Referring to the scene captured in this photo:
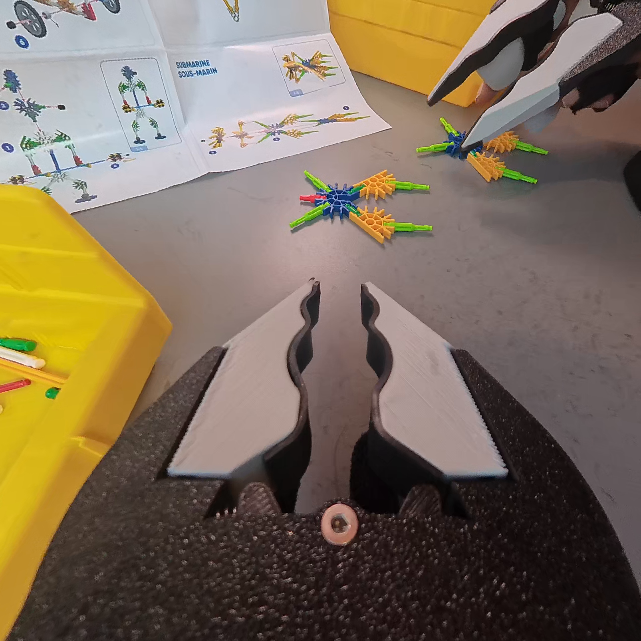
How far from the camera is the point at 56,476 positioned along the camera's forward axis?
120mm

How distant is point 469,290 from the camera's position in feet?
0.692

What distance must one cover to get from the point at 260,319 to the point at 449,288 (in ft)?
0.488

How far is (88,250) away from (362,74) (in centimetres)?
40.4

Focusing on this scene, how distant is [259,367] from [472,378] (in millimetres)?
58

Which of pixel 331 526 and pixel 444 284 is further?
pixel 444 284

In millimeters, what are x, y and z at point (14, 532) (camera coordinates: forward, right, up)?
(109, -95, -66)

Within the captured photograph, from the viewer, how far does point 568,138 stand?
0.990 ft

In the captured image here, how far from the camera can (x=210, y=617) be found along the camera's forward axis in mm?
44

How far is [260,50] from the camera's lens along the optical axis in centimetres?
33.5

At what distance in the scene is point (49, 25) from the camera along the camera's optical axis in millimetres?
246

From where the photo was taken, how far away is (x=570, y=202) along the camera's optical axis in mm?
252

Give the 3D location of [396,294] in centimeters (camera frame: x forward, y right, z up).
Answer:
(21.2, 5.2, 1.8)

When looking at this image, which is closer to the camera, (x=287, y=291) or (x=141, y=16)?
(x=287, y=291)

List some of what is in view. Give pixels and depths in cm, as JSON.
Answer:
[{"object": "yellow bin", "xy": [397, 20], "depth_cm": 32.0}, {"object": "yellow tray", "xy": [99, 310], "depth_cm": 16.1}, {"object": "folded white instruction sheet", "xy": [169, 82], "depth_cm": 30.7}, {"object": "short red rod", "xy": [309, 199], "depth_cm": 26.3}]

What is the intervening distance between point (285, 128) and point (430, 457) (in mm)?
352

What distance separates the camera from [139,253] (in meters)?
0.245

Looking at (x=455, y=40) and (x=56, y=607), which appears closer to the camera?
(x=56, y=607)
